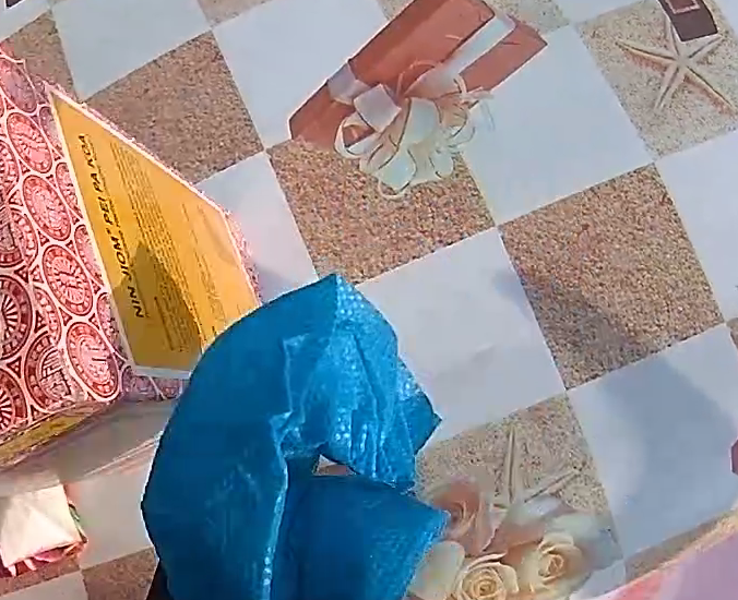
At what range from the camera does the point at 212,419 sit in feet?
0.305

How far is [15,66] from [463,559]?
19.5cm

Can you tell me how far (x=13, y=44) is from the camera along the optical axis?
0.924 ft

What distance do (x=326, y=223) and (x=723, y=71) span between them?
171 millimetres

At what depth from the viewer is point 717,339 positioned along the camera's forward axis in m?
0.218

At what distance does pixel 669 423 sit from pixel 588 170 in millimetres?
93

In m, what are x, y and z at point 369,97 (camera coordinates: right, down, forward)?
(0.002, -0.078, 0.252)

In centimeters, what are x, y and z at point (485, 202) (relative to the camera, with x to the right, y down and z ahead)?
(4.2, -3.5, 23.9)

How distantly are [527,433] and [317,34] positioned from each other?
17.2 centimetres

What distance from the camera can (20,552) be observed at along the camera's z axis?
0.629ft

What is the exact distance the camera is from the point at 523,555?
212mm

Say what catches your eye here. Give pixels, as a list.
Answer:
- blue plastic bag (292, 505)

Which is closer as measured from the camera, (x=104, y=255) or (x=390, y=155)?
(x=104, y=255)

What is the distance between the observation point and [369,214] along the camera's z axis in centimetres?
24.5

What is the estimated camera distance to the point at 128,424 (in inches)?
5.04

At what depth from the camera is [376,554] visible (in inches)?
3.43

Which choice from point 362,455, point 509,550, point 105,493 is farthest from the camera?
point 105,493

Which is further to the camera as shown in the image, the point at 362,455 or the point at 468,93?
the point at 468,93
